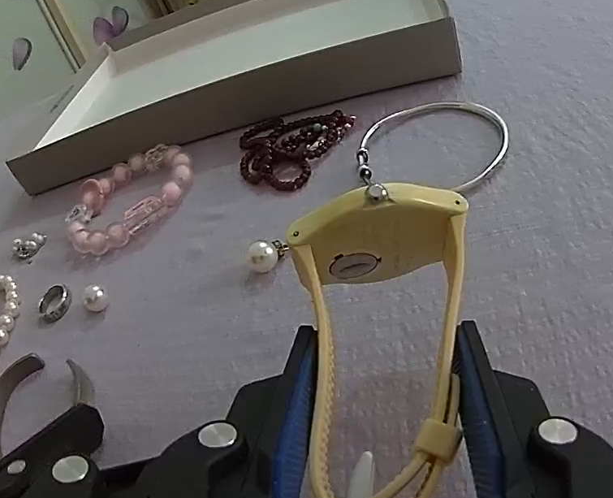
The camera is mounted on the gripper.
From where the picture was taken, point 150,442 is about 170 mm away.
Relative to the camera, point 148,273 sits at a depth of 236 mm.
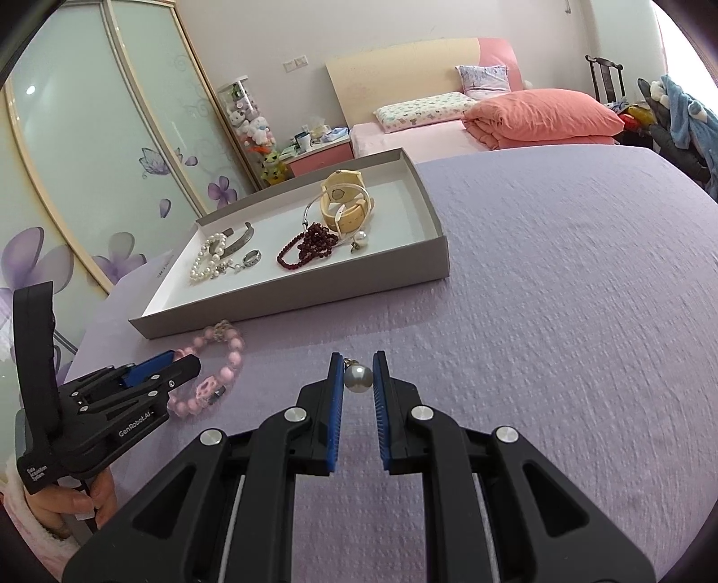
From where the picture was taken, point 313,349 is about 179 mm away.
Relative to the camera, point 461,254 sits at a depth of 198 mm.
